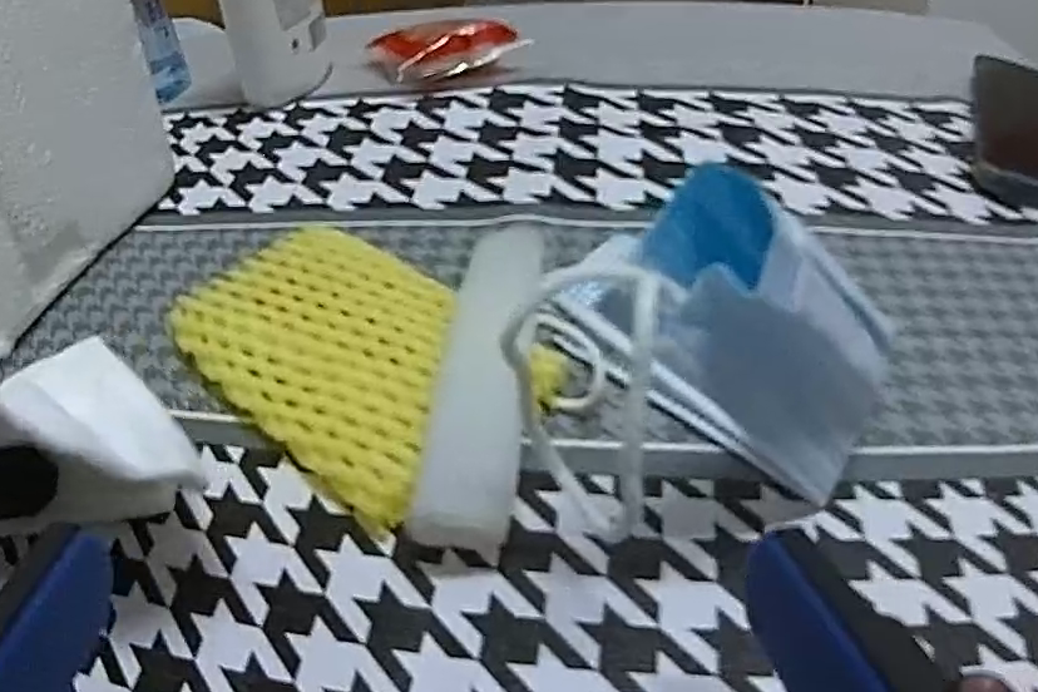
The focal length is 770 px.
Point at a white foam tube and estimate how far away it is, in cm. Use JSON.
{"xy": [469, 477], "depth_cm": 16.2}
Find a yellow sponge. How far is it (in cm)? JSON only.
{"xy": [322, 335], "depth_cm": 22.0}
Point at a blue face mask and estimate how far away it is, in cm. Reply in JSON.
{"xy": [761, 341], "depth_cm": 12.4}
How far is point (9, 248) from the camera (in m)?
0.249
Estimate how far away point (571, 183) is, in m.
0.292
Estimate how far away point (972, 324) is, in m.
0.196
